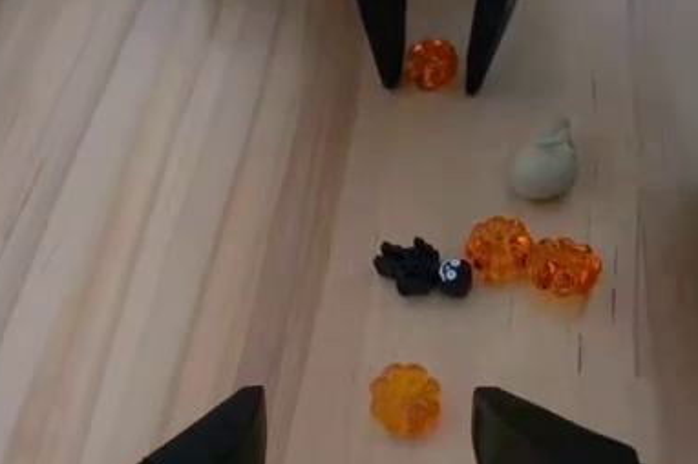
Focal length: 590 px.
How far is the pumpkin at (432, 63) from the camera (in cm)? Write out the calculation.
Real size ≈ 2.2 cm
Edge pixels: (432, 39), (432, 90)
Size in the image = 90 - 39 = 51 px
Distance = focal length × real size / size in the image = 590 × 2.2 / 51 = 25.5 cm
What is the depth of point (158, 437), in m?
0.215
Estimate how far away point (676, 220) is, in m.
0.201
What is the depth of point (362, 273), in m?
0.224
